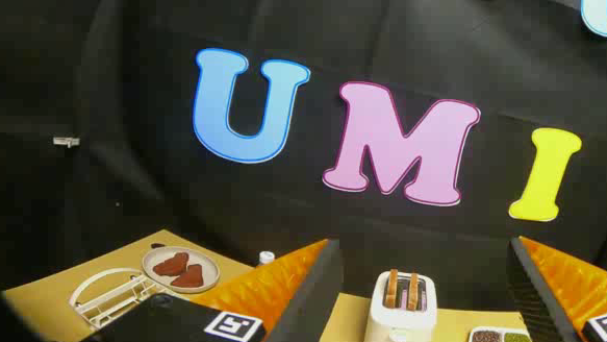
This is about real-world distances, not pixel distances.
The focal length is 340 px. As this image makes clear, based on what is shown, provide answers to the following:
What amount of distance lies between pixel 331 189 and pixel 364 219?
11.9 cm

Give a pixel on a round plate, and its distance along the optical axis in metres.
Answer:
(180, 268), 0.798 metres

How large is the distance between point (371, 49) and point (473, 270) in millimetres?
720

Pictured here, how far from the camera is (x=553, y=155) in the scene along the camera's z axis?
70.4 centimetres

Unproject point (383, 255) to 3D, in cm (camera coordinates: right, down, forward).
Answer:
(19.1, 25.8, 85.8)

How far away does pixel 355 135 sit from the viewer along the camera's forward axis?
80.8 cm

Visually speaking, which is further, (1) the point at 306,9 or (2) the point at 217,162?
(2) the point at 217,162

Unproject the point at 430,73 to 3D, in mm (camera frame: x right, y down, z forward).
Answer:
(298, -266, 741)

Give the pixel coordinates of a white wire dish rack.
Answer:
[105, 296]

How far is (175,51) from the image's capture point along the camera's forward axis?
89.5 centimetres

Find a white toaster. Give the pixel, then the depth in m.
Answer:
[399, 316], 0.539 m

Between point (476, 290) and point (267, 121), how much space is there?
0.763 meters

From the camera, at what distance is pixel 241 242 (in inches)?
37.59

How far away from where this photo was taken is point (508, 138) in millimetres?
724

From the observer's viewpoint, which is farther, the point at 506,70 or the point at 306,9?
the point at 306,9

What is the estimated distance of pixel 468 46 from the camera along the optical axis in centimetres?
70.5

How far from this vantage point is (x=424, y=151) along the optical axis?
0.777 metres

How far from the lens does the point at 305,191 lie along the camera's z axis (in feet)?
2.852

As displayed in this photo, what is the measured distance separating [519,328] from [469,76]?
28.86 inches

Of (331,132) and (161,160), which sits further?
(161,160)
